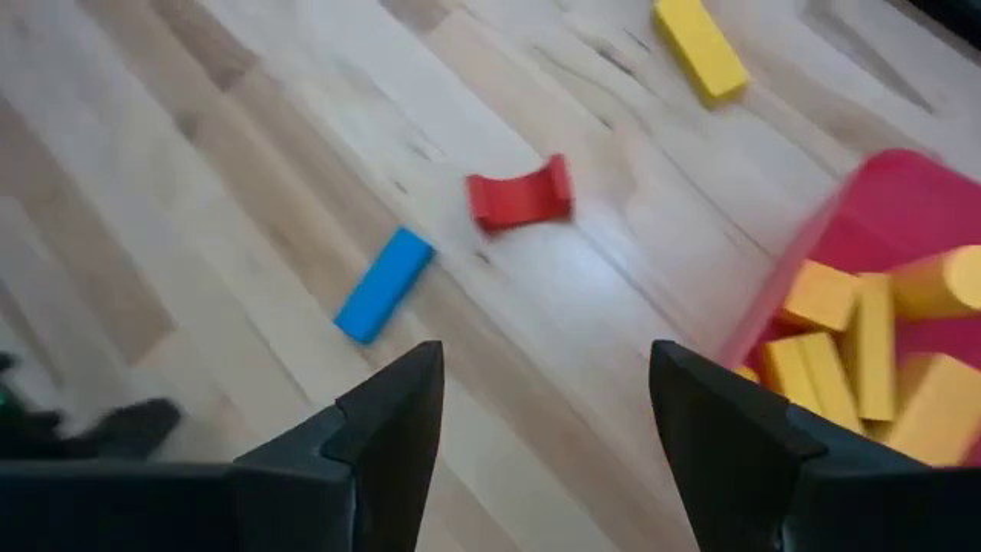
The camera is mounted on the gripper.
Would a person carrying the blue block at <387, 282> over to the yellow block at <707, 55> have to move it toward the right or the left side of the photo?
Right
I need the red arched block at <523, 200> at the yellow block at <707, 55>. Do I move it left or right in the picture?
Right
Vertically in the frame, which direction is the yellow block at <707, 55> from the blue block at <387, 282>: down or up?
Up
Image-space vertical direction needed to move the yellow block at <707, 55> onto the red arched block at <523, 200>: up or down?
Down
